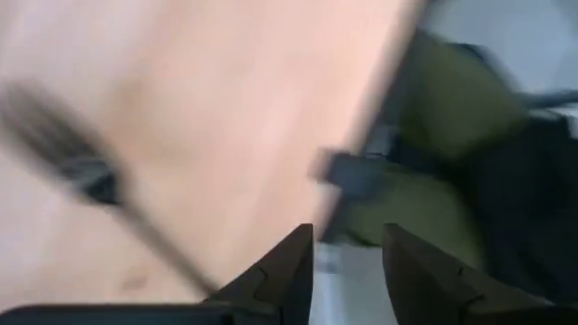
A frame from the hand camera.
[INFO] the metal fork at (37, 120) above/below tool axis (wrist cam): up: 3.1 centimeters
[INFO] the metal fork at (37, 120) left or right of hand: left
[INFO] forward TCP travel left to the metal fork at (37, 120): 5.8 centimeters
